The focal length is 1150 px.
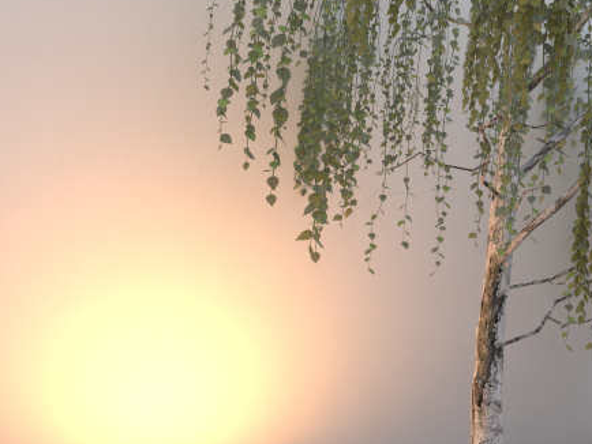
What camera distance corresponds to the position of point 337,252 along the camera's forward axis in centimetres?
384

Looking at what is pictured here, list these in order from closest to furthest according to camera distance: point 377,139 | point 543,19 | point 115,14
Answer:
point 543,19 → point 115,14 → point 377,139

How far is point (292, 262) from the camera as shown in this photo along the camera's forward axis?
12.4ft

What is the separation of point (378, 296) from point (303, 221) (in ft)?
1.16

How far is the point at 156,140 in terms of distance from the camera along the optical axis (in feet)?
12.0

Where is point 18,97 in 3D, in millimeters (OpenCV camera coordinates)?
(-740, -338, 3539)

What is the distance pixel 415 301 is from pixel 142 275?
880mm

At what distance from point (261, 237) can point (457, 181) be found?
708 mm

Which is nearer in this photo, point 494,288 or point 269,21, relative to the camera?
point 494,288

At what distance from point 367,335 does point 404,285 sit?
0.21 m

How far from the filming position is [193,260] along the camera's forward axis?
3681 millimetres

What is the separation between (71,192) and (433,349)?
4.07 feet

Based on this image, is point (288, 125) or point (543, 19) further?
point (288, 125)

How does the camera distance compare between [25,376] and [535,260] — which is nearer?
[25,376]

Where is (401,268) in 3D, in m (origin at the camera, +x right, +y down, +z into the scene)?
(0.34, 0.16, 3.91)

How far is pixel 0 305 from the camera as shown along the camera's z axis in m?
3.50

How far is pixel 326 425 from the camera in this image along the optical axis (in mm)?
3807

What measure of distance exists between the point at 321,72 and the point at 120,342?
41.1 inches

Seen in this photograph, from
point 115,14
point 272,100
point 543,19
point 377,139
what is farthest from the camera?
point 377,139

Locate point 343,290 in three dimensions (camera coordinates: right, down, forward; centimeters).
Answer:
(15, 22, 384)

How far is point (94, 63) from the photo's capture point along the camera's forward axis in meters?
3.61

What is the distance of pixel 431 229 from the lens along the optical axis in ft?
13.0

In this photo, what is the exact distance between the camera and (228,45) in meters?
3.36
